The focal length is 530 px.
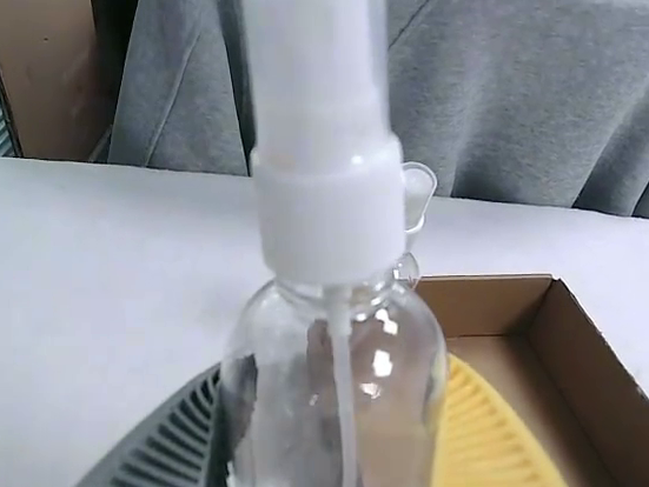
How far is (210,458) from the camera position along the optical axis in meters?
0.087

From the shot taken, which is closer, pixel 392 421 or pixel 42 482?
pixel 392 421

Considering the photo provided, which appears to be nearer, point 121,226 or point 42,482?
point 42,482

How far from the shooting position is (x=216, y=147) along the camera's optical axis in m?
0.465

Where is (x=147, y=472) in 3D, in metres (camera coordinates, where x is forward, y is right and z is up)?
(0.081, -0.027, -0.035)

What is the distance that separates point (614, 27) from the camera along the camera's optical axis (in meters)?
0.408

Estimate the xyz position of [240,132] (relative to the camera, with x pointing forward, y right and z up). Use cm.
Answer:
(46.0, -7.2, 9.6)

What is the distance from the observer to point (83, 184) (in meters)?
0.455

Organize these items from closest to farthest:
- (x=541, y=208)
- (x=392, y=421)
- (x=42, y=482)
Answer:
(x=392, y=421)
(x=42, y=482)
(x=541, y=208)

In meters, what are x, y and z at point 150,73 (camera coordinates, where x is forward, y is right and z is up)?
(0.428, -0.140, 0.136)

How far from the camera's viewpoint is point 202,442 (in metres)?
0.089

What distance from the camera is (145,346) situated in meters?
0.323

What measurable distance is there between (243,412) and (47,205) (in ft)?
1.293

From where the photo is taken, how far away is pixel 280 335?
91mm

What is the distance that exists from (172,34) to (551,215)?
0.360 m

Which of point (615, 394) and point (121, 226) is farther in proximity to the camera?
point (121, 226)

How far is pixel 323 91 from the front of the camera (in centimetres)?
7.4

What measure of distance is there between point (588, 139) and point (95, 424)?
435mm

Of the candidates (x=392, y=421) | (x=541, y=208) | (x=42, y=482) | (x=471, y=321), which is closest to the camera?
(x=392, y=421)

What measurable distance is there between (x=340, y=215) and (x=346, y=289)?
0.014m

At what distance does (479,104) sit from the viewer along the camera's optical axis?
17.57 inches

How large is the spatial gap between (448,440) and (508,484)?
1.3cm
